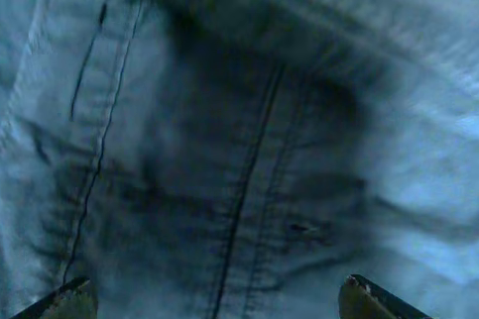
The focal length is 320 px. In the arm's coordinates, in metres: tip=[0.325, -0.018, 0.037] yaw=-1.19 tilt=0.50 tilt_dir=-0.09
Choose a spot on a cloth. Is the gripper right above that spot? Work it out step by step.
Cloth: at (238, 150)
Spot straight below the gripper: (191, 255)
Gap right in the picture ~ 0.020 m
Gap up in the picture ~ 0.046 m
Picture right, in the arm's axes = (cos(yaw), sin(yaw)) = (cos(-1.19), sin(-1.19)) = (0.372, -0.928)
Picture up, in the arm's axes = (-sin(yaw), cos(yaw)) = (0.928, 0.372)
Move = gap right * picture right + gap up * picture up = 0.020 * (0.372, -0.928) + 0.046 * (0.928, 0.372) = (0.050, -0.001) m
Target = tip + move = (0.325, -0.018) + (0.050, -0.001) = (0.375, -0.019) m
Length of the move = sqrt(0.050**2 + (-0.001)**2) = 0.050 m
Lined up (within 0.02 m)? 0.050 >= 0.02, so no
